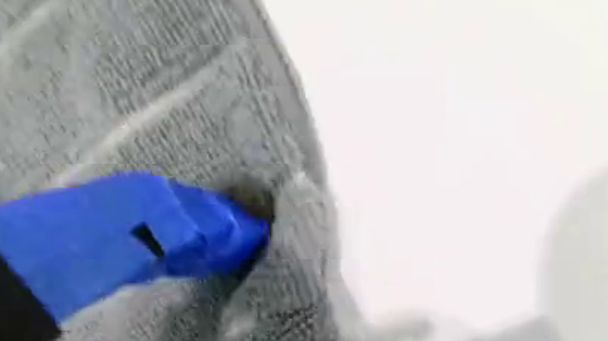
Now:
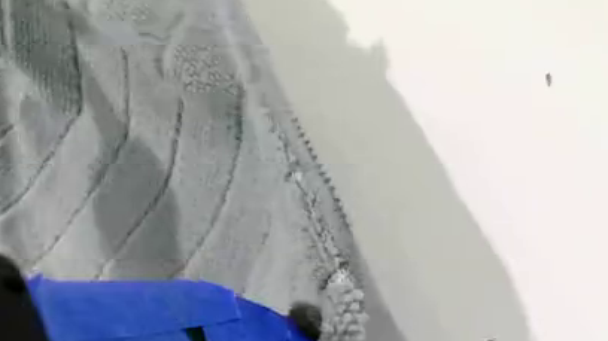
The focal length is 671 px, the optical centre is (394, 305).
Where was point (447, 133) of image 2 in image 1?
out of view
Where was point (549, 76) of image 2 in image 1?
out of view
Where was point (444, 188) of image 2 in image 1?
out of view
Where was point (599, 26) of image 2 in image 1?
out of view
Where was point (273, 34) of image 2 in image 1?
out of view
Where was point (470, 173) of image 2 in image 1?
out of view
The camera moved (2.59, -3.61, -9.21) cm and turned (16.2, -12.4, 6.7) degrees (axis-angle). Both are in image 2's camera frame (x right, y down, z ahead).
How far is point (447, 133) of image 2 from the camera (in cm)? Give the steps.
In image 1: out of view, so can't triangulate
Depth ≈ 19.6 cm
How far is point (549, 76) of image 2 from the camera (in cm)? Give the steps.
In image 1: out of view, so can't triangulate
Depth ≈ 18.1 cm
